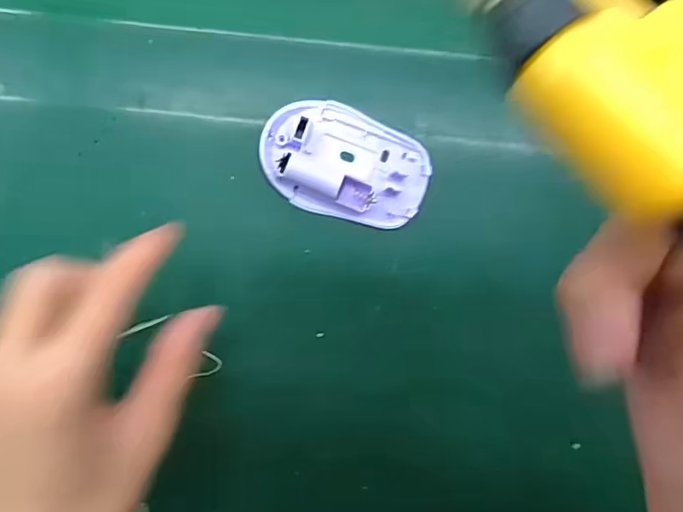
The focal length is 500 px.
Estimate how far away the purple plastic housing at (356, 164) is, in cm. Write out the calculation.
Edge pixels: (259, 137), (427, 188)
Physical size ≈ 10.2 cm
Apparent size = √((427 − 259)² + (188 − 137)²) = 176 px
Depth = focal length × physical size / apparent size = 500 × 10.2 / 176 = 29.0 cm
